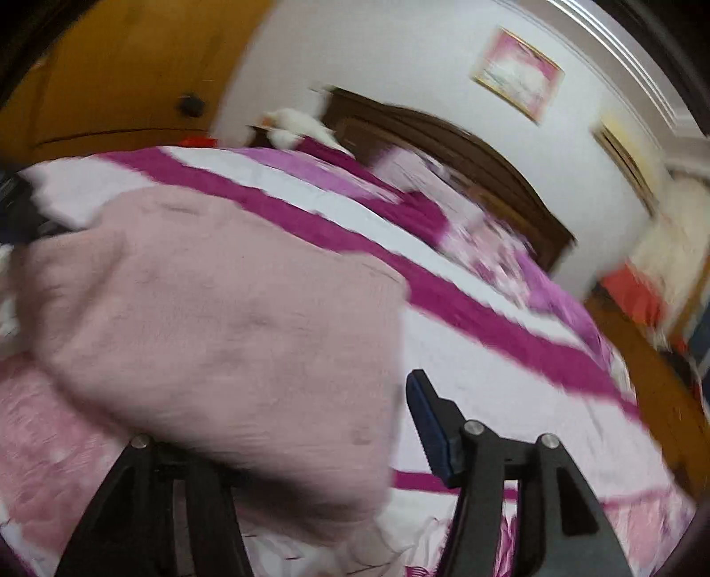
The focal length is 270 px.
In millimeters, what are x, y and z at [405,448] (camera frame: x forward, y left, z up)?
(139, -37, -84)

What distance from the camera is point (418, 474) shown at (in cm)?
12.5

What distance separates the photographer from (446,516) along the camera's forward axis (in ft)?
0.346

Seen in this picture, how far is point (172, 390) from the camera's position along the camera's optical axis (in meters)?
0.073

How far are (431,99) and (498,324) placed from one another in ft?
5.953

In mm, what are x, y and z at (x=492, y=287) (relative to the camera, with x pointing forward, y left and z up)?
(586, -363, 39)

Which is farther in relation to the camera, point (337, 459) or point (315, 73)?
point (315, 73)

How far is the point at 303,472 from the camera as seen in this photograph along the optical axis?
7.0 cm

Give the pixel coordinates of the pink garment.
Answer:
(222,320)

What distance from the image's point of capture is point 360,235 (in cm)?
46.5

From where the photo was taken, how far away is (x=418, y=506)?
10.8 cm

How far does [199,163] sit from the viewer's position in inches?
18.79

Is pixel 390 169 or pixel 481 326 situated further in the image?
pixel 390 169

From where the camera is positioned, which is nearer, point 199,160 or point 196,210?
point 196,210

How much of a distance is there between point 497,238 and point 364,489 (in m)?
1.142

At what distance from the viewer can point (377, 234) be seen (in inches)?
20.24

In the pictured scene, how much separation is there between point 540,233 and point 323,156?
1.620 meters

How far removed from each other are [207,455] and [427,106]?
207.5 cm
